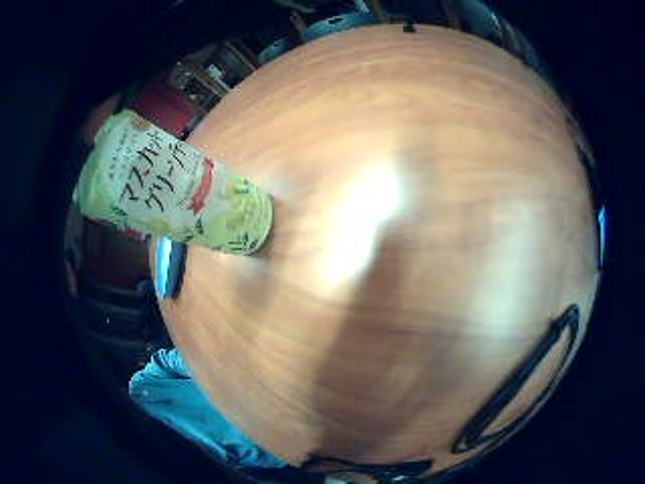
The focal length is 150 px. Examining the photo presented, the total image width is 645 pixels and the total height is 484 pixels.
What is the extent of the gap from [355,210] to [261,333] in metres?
0.120

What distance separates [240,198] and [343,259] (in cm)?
7.5

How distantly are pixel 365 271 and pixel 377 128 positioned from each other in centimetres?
9.9

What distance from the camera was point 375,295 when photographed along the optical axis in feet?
0.237

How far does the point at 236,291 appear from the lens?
0.126 metres

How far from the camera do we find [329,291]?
0.085 m

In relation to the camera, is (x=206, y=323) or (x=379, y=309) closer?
(x=379, y=309)

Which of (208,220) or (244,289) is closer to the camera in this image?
(208,220)

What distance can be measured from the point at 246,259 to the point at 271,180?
74 mm

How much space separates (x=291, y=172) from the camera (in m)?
0.119

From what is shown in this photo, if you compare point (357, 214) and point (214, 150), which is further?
point (214, 150)

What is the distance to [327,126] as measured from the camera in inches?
4.53

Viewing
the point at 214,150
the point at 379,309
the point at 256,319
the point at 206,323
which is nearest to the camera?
the point at 379,309

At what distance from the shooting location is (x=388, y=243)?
0.076 m

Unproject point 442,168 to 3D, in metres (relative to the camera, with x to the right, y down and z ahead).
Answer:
(0.066, -0.037, 0.069)

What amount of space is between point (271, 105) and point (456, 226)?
0.867 ft

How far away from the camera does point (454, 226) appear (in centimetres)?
6.2

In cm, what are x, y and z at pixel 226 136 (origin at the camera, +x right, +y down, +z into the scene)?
(-20.2, -19.5, 23.5)

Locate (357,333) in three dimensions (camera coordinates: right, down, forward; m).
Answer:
(0.016, 0.054, 0.072)

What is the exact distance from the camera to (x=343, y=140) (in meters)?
0.103

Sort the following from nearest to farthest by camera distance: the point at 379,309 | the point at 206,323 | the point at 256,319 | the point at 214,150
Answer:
the point at 379,309
the point at 256,319
the point at 206,323
the point at 214,150

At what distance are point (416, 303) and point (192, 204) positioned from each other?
0.122 meters

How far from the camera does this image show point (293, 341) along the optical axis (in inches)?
3.54
